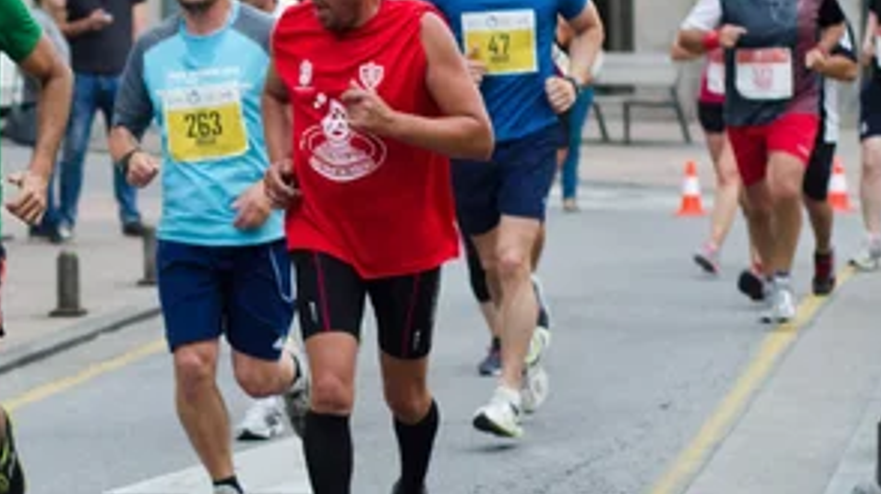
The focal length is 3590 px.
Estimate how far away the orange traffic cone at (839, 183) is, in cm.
2503.1
